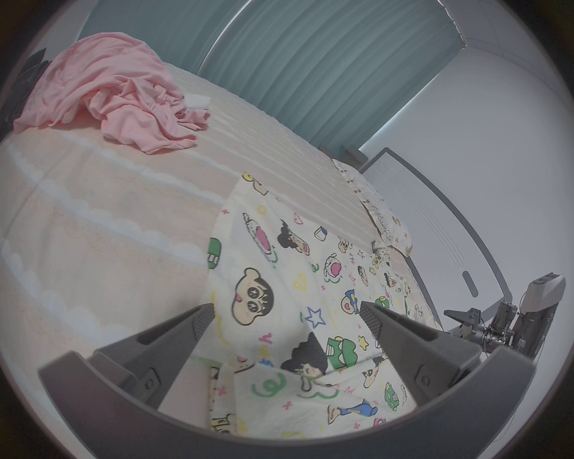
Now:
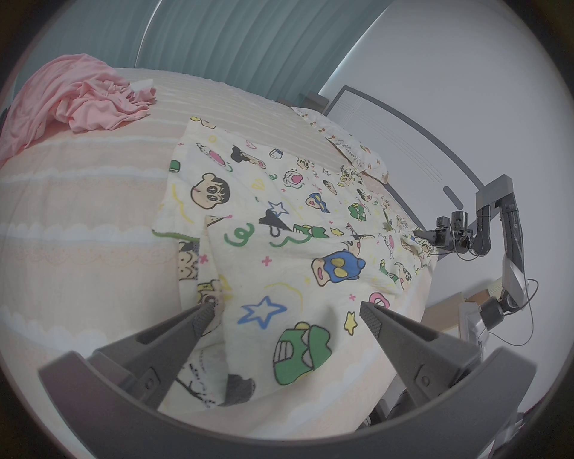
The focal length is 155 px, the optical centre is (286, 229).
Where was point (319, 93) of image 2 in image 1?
[360, 149]
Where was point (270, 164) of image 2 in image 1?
[313, 249]
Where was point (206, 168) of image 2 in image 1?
[250, 260]
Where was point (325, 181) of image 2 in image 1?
[359, 267]
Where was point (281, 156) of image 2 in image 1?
[325, 237]
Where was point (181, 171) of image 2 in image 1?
[221, 259]
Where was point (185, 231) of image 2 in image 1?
[220, 356]
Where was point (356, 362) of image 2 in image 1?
out of view
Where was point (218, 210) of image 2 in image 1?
[257, 326]
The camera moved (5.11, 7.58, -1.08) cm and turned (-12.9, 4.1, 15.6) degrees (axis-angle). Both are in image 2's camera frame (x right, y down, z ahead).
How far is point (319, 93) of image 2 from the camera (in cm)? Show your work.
Same point in image 1: (360, 149)
Lens distortion: too large to triangulate
Depth by eye ≈ 126.9 cm
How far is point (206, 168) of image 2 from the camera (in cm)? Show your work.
Same point in image 1: (250, 260)
Lens distortion: too large to triangulate
Depth by eye ≈ 15.9 cm
